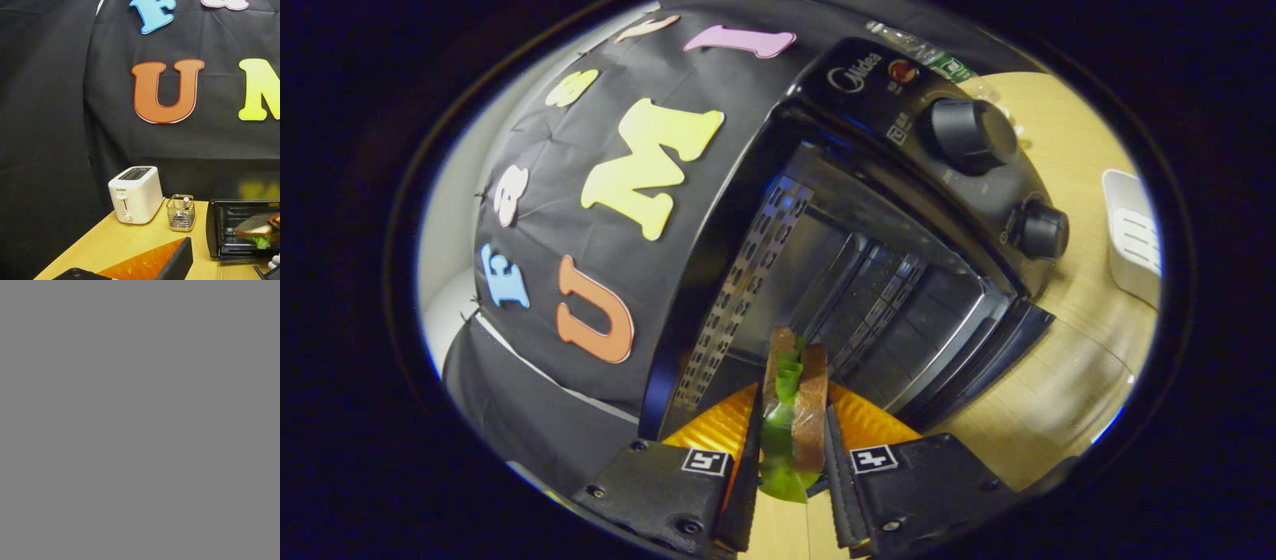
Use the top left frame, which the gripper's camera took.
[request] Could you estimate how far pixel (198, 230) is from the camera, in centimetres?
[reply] I'd say 53.9 cm.
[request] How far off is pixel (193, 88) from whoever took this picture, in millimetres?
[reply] The camera is 789 mm from pixel (193, 88).
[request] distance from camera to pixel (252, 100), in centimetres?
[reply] 69.5 cm from the camera.
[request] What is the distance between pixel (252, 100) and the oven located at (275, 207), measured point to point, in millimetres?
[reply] About 533 mm apart.
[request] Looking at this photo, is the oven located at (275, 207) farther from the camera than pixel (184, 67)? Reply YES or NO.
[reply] NO
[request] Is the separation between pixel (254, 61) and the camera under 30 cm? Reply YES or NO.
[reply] NO
